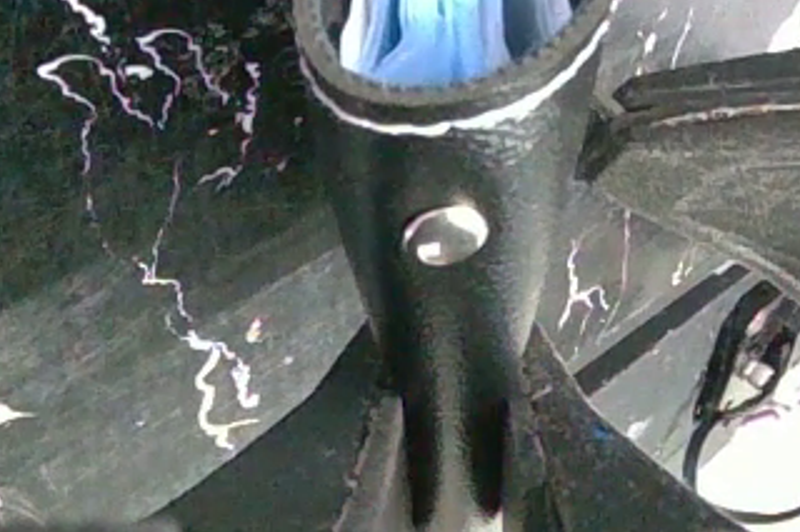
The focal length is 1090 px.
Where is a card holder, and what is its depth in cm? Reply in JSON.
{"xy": [443, 158], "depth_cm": 8.0}
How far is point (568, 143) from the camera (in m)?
0.09
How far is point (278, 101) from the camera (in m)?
0.16
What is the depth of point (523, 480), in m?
0.09
